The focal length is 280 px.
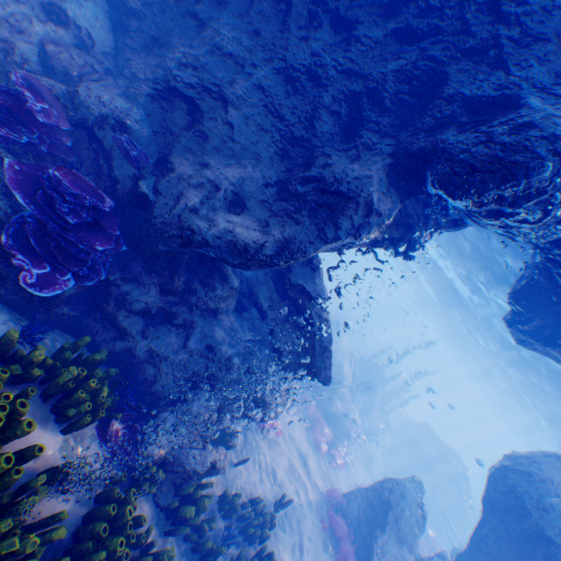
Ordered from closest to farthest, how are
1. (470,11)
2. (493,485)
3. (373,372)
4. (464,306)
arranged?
(470,11) < (493,485) < (464,306) < (373,372)

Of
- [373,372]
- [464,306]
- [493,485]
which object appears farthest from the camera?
[373,372]

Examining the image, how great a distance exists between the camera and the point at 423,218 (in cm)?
691

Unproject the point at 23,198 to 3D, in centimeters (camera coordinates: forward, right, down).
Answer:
(425, -389, -124)

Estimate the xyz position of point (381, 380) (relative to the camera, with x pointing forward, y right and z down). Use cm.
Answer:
(2869, 1035, 1026)

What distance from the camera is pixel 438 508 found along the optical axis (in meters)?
24.2

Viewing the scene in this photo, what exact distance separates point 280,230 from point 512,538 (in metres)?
12.9

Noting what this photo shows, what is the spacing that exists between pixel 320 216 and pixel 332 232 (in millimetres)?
421

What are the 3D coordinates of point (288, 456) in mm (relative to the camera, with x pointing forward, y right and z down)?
(11578, 344, 7254)

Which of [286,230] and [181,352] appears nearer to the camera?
[286,230]

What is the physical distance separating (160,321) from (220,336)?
4.58 ft

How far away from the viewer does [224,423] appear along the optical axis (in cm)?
901

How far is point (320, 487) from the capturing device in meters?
12.5

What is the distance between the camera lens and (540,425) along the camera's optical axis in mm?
27609

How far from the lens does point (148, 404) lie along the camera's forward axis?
6.07 m

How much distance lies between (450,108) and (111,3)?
848 centimetres

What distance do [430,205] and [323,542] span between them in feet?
38.6

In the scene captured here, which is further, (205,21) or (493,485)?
(493,485)

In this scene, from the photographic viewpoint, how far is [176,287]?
20.4 ft

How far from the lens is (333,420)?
18469 millimetres

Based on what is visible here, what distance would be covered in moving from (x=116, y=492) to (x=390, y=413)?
125 feet

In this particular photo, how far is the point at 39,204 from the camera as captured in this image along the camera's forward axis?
14.5 ft
